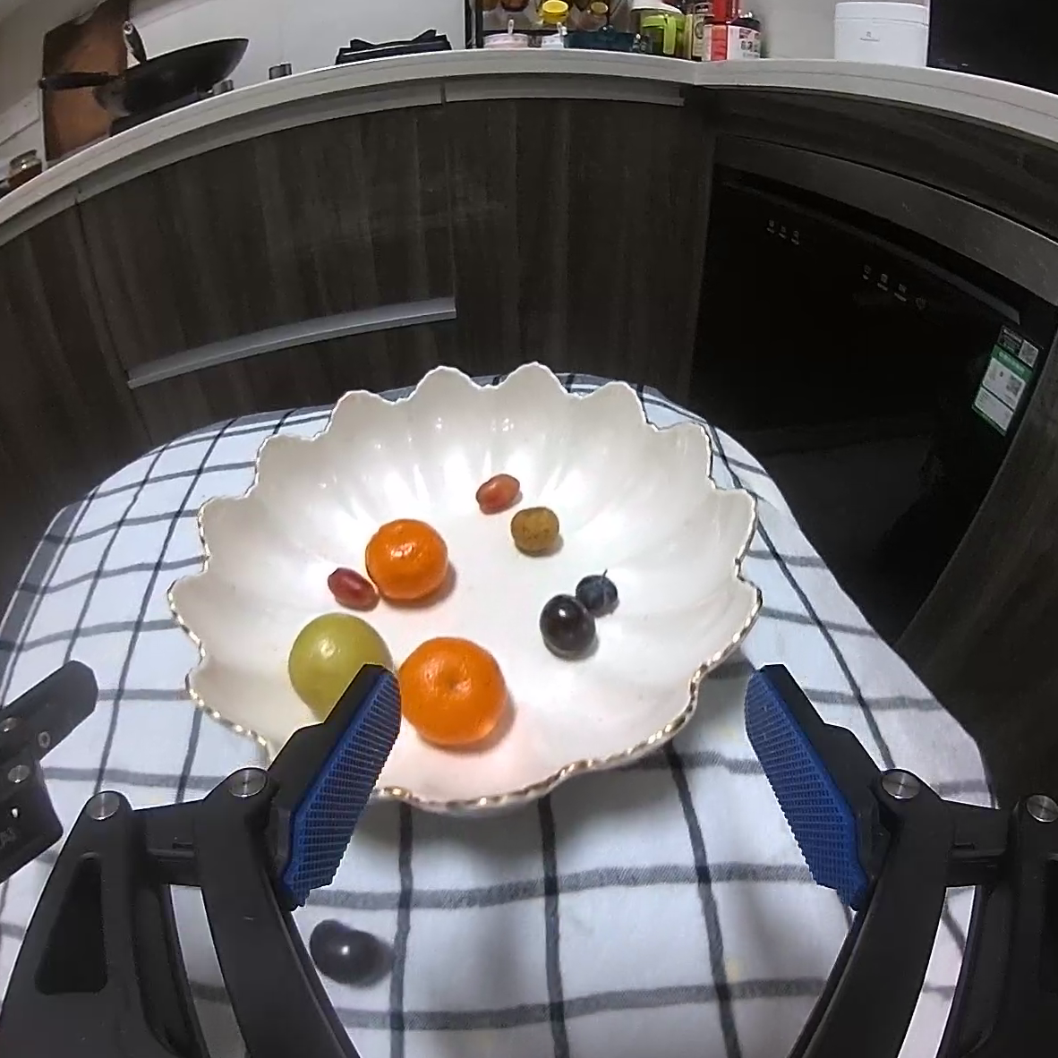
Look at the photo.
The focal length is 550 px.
Q: Within the frame, could more equal-width items be lined up side by side to the left of the yellow-green fruit at pixel 333,646 than to its right?
A: no
Q: Split the photo with one vertical cut so the dark fruit at pixel 567,627 and the yellow-green fruit at pixel 333,646 land in different parts: is the yellow-green fruit at pixel 333,646 in the right or left part?
A: left
